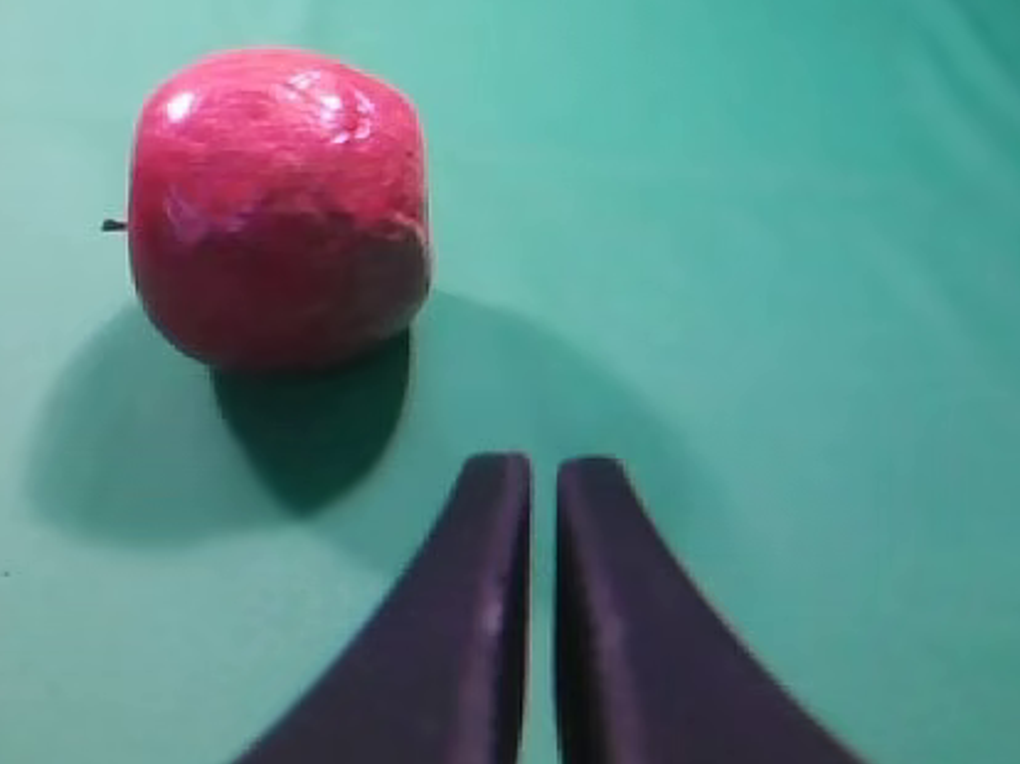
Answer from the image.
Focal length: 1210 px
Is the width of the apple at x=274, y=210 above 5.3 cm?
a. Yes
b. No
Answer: a. Yes
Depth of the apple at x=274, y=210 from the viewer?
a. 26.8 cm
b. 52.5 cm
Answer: a. 26.8 cm
